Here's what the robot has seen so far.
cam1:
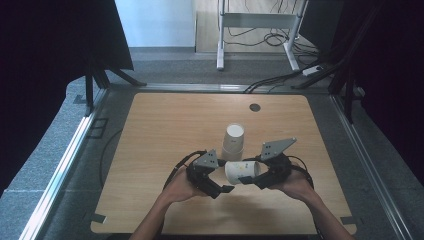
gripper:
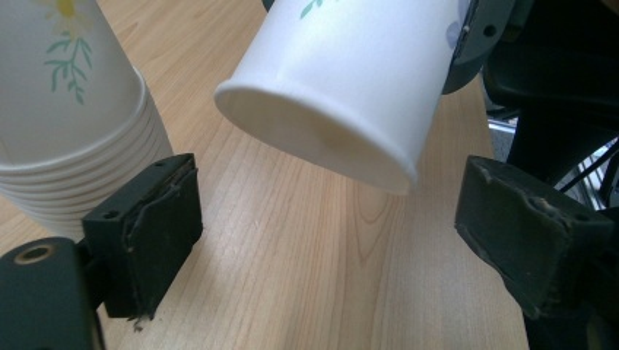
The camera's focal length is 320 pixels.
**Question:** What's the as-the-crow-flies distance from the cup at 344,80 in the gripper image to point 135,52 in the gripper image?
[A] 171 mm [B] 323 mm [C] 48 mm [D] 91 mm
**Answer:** B

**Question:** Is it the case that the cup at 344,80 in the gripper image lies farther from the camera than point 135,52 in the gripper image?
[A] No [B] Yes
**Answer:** A

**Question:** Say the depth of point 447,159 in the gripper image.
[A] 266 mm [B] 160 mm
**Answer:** A

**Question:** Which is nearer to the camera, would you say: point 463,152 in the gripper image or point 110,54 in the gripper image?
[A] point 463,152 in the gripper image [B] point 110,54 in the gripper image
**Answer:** B

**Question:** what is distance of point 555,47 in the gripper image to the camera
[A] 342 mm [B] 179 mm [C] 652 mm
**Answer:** A

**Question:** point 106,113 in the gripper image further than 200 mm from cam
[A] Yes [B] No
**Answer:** B

